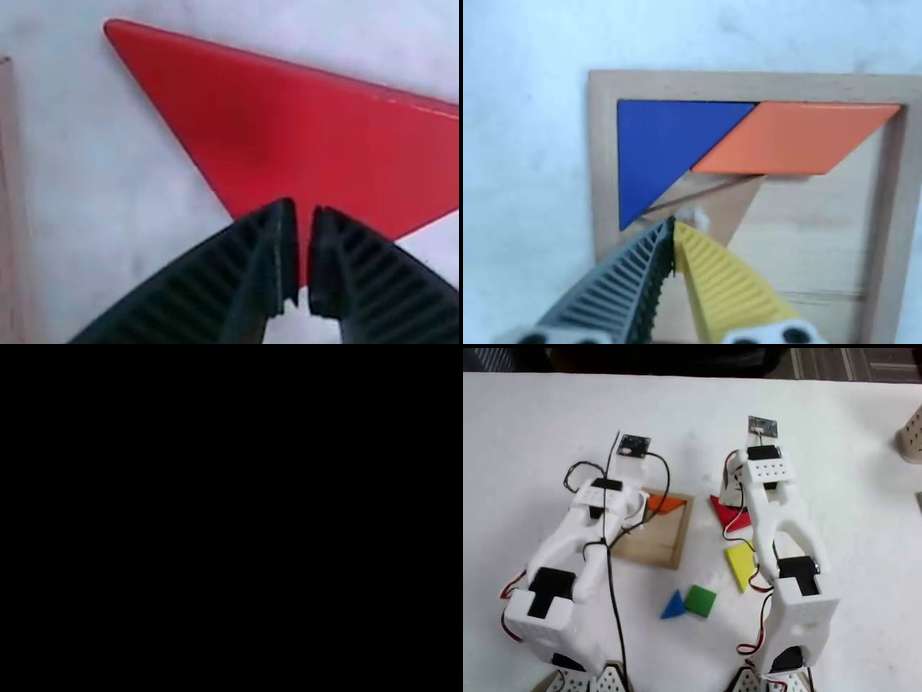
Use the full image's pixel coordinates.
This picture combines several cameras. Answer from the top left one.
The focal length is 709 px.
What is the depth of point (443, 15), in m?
0.14
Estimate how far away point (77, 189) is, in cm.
15.7
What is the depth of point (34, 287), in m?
0.17
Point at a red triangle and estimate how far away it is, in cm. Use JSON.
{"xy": [335, 130], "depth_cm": 13.9}
